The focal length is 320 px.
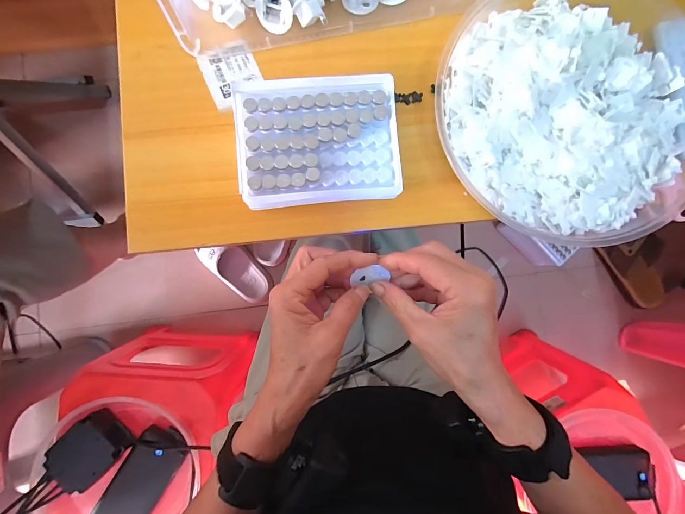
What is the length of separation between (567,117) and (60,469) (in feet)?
2.36

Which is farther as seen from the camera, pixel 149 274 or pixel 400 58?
pixel 149 274

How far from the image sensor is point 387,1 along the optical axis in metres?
0.29

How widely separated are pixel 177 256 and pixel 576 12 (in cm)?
80.2

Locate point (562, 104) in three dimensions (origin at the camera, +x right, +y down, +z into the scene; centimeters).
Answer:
(19.0, -13.2, 27.9)

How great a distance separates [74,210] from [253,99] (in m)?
0.69

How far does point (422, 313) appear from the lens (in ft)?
0.78

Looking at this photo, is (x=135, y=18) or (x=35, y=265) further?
(x=35, y=265)

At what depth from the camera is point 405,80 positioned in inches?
11.72

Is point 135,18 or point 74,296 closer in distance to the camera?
point 135,18

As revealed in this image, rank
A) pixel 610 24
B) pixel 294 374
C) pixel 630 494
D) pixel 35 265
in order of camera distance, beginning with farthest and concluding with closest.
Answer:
pixel 630 494 → pixel 35 265 → pixel 610 24 → pixel 294 374

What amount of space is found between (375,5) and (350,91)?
0.346 ft

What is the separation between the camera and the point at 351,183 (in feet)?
0.87

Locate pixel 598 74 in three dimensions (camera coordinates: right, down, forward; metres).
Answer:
(0.223, -0.159, 0.282)

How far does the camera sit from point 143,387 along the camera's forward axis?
1.627 ft

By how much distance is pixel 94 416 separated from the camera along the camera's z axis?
456 mm

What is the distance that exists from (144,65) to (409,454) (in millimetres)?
425

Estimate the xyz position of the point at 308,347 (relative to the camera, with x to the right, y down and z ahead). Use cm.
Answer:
(-2.3, 6.2, 22.1)

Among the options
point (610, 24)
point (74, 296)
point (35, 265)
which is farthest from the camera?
point (74, 296)

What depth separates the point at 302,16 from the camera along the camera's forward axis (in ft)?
0.92

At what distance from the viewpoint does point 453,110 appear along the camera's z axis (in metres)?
0.28

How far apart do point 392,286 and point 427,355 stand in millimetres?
57

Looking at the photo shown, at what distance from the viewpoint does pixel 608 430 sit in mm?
514
